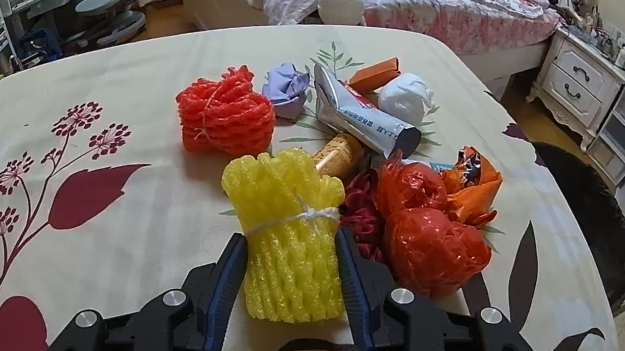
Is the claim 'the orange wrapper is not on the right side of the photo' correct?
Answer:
No.
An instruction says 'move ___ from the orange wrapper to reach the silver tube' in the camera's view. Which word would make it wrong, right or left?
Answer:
Right.
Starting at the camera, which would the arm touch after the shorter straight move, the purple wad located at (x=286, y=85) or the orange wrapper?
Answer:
The orange wrapper.
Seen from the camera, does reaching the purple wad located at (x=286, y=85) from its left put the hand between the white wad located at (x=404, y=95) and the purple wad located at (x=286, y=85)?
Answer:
No.
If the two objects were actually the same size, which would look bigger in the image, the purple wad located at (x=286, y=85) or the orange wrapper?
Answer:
The orange wrapper.
